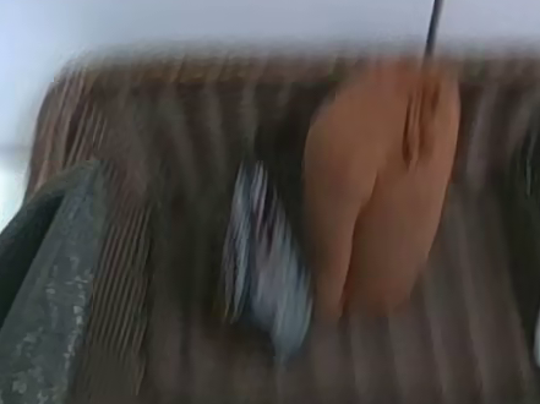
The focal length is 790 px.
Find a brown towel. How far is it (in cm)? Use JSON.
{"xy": [385, 127], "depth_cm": 37.4}
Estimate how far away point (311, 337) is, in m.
0.429
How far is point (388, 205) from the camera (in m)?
0.383
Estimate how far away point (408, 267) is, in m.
0.415
